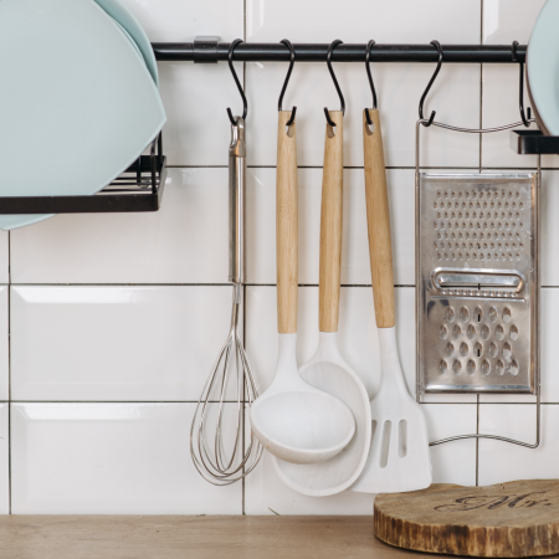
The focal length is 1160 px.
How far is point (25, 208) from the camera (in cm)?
87.4
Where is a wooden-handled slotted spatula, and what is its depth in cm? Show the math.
Pixel: (391, 400)
Opposite edges: (373, 109), (399, 490)
Apparent size = √((399 - 373)² + (490 - 109)²) = 382 px
Physical size ≈ 31.4 cm
Distance from the camera = focal length × physical size / apparent size = 1160 × 31.4 / 382 = 95.4 cm
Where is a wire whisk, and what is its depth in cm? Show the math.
Pixel: (231, 360)
Opposite edges: (221, 485), (241, 119)
Apparent size = √((241 - 221)² + (485 - 119)²) = 367 px
Physical size ≈ 30.9 cm
Distance from the camera = focal length × physical size / apparent size = 1160 × 30.9 / 367 = 97.7 cm
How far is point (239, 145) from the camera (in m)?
0.938
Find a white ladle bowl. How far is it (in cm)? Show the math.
Pixel: (299, 415)
Opposite edges: (281, 334), (324, 460)
Apparent size = √((324 - 281)² + (460 - 334)²) = 133 px
Physical size ≈ 10.9 cm
Distance from the camera = focal length × physical size / apparent size = 1160 × 10.9 / 133 = 95.1 cm
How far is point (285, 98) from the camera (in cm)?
96.2
